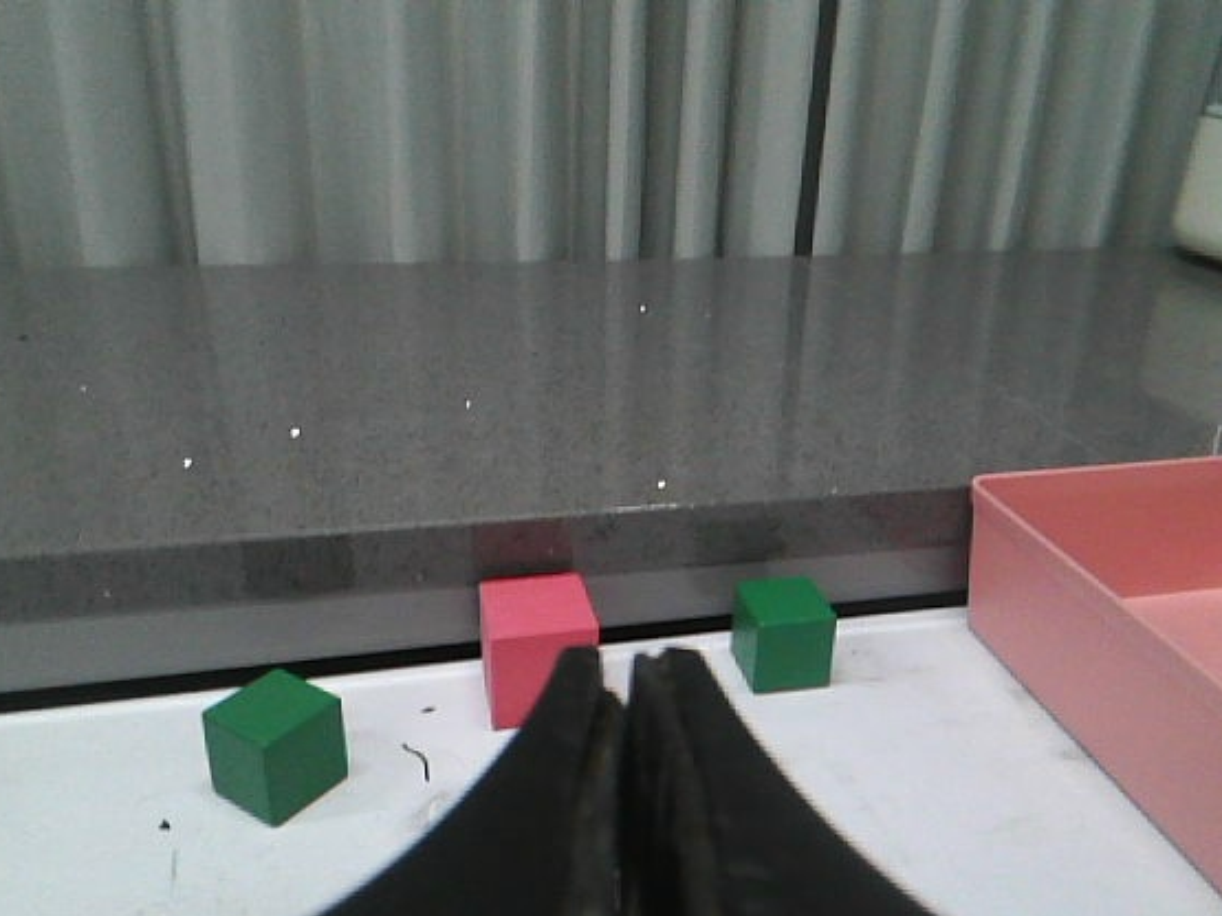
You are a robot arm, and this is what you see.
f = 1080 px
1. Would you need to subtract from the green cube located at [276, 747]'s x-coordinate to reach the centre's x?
no
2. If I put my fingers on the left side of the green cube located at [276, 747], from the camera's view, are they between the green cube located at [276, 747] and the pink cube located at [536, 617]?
no
